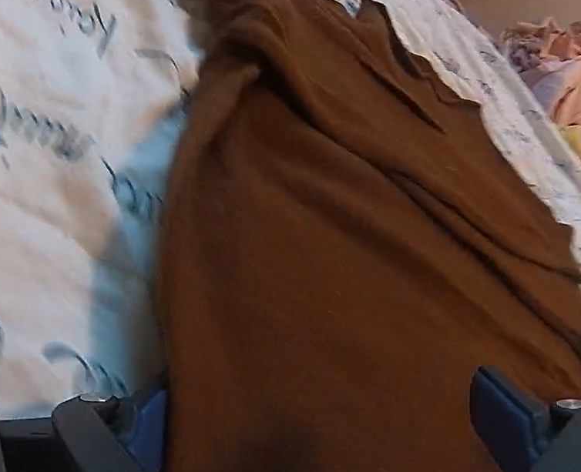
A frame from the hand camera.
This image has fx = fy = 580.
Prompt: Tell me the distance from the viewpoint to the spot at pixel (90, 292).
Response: 14.4 cm

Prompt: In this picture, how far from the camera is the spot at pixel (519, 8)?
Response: 209.8 cm

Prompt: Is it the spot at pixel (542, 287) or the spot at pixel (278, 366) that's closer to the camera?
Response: The spot at pixel (278, 366)

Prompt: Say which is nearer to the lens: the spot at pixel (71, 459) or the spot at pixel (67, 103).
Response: The spot at pixel (71, 459)

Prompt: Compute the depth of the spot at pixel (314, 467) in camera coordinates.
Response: 16.1 cm

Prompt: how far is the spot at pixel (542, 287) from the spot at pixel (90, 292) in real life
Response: 35.4 cm

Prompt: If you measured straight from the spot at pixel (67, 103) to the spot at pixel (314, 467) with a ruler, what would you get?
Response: 13.5 cm

